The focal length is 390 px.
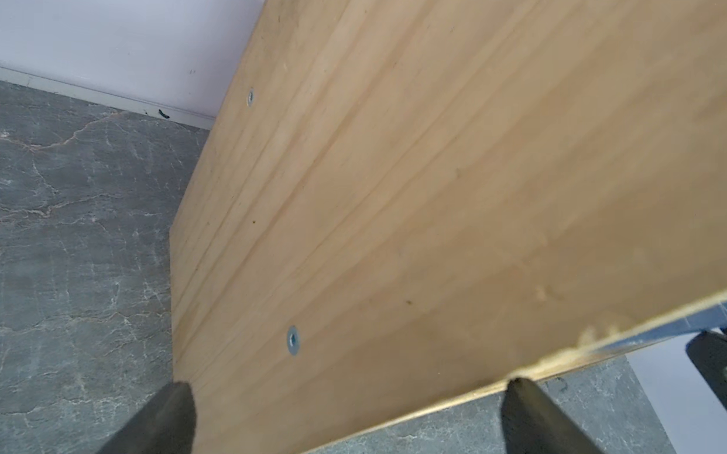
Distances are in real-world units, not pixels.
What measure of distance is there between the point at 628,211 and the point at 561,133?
18 millimetres

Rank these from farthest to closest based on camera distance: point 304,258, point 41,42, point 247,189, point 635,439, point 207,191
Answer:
point 635,439 → point 41,42 → point 207,191 → point 247,189 → point 304,258

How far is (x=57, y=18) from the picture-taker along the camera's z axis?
0.339m

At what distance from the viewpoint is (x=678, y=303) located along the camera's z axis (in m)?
0.065

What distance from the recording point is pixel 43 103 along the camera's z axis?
1.160 feet

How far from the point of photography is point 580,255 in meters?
0.077

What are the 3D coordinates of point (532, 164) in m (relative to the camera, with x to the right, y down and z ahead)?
(0.035, -0.013, 0.084)

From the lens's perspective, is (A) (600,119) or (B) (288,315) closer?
(A) (600,119)

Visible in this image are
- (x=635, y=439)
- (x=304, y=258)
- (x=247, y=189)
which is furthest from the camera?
(x=635, y=439)

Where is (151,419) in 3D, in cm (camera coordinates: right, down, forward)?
(-4.2, 3.5, 8.0)

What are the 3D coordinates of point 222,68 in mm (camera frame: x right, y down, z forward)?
(-165, -173, 435)

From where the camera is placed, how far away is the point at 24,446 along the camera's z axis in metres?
0.254

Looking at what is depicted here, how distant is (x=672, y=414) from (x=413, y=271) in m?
0.788

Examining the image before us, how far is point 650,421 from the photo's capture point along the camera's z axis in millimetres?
668

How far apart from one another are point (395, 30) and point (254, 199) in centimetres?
11.6

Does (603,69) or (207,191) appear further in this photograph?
(207,191)

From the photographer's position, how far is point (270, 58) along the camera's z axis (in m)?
0.197

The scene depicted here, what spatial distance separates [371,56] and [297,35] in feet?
0.207

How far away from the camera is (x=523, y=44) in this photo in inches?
3.37

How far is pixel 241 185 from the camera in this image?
0.722 ft

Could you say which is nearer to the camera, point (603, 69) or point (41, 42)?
point (603, 69)

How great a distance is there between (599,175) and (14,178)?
1.361ft

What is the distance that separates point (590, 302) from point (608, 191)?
0.019 metres
